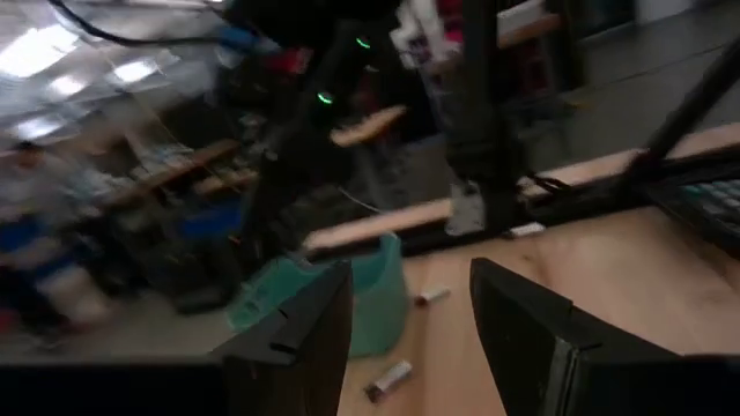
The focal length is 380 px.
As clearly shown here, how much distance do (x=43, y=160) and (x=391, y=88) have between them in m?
3.169

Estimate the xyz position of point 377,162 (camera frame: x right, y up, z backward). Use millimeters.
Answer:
(41, 380, -2923)

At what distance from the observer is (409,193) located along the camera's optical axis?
3110 mm

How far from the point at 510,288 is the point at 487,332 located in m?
0.016

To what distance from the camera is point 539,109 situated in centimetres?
296.7

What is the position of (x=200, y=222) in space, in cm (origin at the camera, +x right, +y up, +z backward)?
(-136.0, -8.9, -295.5)

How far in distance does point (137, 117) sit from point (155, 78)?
1.696 ft

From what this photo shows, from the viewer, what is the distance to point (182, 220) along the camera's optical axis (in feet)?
10.196

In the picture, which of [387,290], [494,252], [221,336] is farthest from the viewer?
[221,336]

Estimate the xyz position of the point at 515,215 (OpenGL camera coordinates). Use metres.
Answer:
(0.192, -0.006, -0.503)

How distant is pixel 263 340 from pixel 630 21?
236.91 inches

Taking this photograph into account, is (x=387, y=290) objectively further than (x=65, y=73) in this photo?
No

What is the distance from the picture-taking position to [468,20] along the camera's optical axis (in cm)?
48.0

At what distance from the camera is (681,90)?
2793 mm

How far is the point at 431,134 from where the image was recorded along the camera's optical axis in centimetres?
360.5

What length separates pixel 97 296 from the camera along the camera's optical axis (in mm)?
3518

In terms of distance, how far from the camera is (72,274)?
336.5 cm

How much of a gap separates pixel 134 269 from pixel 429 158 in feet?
9.658

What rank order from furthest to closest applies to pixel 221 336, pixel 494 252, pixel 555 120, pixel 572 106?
pixel 572 106, pixel 555 120, pixel 221 336, pixel 494 252

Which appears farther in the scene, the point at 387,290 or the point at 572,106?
the point at 572,106

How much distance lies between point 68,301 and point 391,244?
13.232 ft

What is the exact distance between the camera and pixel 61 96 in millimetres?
4108

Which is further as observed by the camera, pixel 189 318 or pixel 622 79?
pixel 622 79
